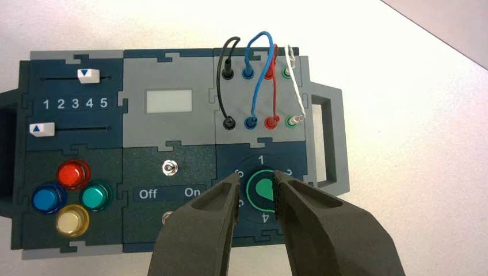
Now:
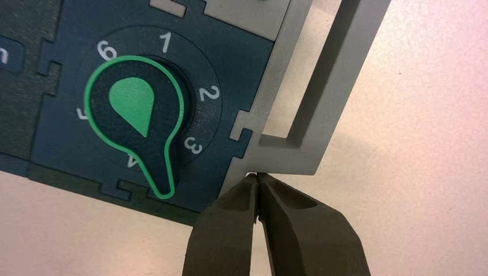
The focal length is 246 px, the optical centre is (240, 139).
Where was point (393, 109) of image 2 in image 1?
[390, 184]
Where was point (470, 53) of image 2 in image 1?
[432, 158]
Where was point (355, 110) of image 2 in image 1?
[367, 182]
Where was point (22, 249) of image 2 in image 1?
hidden
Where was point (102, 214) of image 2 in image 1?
hidden
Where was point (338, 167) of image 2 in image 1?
hidden
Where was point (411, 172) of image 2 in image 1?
[404, 228]
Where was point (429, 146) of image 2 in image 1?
[414, 212]
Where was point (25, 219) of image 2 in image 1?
hidden
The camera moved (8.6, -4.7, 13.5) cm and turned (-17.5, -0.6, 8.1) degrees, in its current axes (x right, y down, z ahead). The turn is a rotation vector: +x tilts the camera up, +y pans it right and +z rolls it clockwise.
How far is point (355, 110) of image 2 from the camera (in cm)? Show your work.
Same point in image 1: (367, 182)
Lens distortion: small
With the camera's turn undone = (367, 182) rotated by (17.5, 0.6, -8.1) degrees = (370, 88)
Parallax in y = 88 − 110 = -22 px
Pixels from centre = 88 − 139 = -51 px
Depth = (focal length × move down − pixels from centre × move ahead) / parallax = (246 × (-4.7) − (-51) × 13.5) / (-22) = (-1156.2 − (-688.5)) / (-22) = -467.7 / (-22) = 21.3 cm
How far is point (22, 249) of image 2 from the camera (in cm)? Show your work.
Same point in image 1: hidden, so can't triangulate
Depth by eye ≈ 22.8 cm
